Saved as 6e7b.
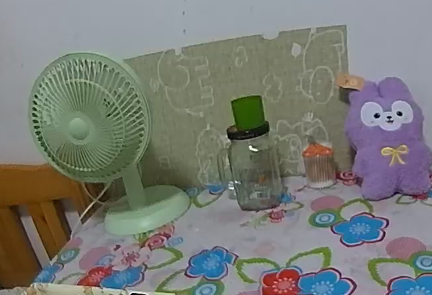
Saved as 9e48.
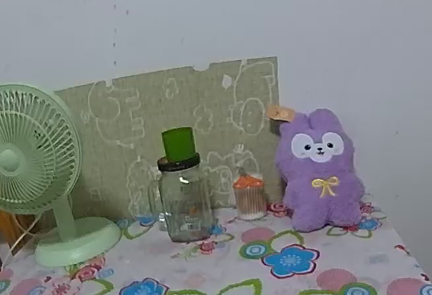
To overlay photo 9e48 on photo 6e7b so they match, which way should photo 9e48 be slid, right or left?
right
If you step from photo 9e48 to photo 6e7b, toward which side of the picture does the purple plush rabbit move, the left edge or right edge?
right edge
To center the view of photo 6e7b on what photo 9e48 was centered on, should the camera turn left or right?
right
